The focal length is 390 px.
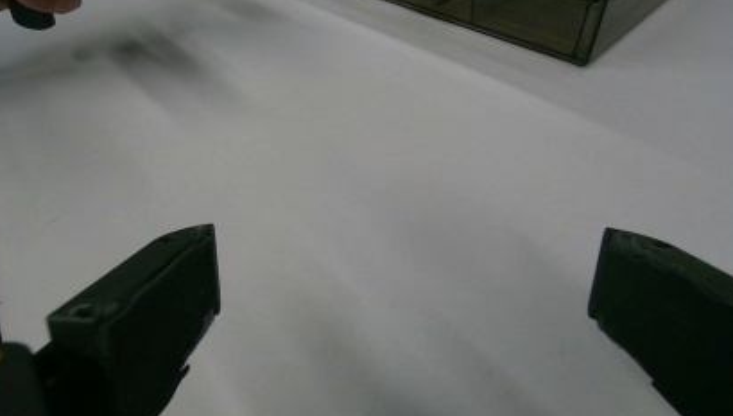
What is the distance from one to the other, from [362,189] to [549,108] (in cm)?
10.6

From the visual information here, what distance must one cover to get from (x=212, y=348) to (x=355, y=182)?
0.09 meters

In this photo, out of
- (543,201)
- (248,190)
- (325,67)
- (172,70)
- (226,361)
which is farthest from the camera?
(172,70)

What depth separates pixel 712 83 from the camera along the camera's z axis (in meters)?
0.20

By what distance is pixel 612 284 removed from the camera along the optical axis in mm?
77

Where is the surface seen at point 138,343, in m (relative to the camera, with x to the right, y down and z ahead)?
(-0.035, 0.021, 0.060)

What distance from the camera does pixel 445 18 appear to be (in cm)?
27.0

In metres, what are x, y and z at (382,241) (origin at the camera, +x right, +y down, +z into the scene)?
(0.007, 0.014, 0.165)

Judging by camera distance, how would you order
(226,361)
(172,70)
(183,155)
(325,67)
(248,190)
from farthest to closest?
(172,70) → (325,67) → (183,155) → (248,190) → (226,361)

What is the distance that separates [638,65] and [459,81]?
0.10 m

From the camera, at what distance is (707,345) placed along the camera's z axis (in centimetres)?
6.1

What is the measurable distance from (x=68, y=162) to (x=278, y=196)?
147mm

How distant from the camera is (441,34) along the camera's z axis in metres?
0.26

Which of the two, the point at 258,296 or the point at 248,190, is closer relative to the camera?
the point at 258,296

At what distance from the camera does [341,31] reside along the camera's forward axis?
282 millimetres

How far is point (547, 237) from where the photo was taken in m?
0.15

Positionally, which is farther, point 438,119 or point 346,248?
point 438,119

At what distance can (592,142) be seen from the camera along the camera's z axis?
7.16 inches

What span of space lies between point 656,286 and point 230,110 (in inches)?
9.15

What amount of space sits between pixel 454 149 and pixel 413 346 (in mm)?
99

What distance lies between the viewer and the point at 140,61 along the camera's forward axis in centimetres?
30.1

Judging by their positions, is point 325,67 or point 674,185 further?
point 325,67

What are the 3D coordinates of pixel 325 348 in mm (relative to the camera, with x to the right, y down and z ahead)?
(-15, 51, 140)
